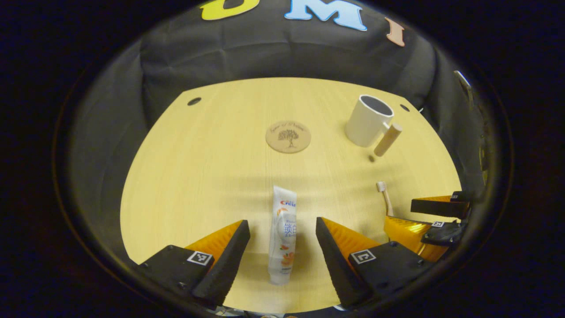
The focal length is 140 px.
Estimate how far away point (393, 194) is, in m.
0.213
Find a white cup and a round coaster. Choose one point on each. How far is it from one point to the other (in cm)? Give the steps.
White cup: at (367, 125), depth ≈ 23.0 cm
Round coaster: at (287, 137), depth ≈ 28.0 cm
Offset in the image plane ≈ 15.8 cm
Depth offset = 28.0 − 23.0 = 5.0 cm
Straight-line distance = √(offset in the image plane² + depth offset²) = √(15.8² + 5.0²) = 16.6 cm
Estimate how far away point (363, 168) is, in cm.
24.8
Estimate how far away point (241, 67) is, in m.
0.553
